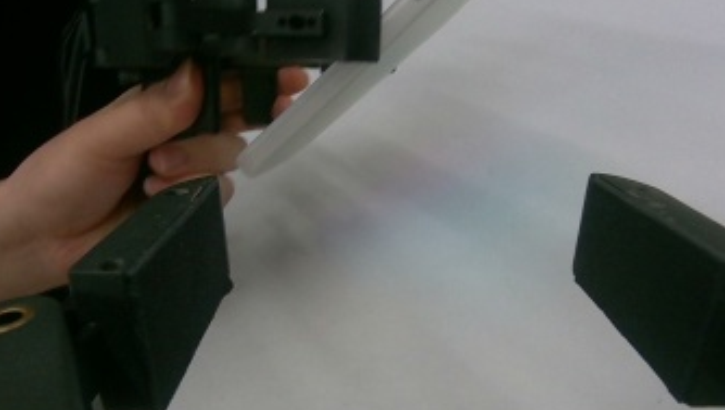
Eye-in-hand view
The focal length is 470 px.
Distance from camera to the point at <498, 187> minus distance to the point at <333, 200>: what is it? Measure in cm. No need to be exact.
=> -5cm
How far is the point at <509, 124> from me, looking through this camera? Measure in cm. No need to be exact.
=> 28cm
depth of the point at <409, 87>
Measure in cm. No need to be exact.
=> 33cm
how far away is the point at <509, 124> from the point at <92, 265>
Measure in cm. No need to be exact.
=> 25cm
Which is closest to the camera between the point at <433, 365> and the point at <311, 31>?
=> the point at <311, 31>
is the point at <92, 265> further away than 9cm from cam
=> no
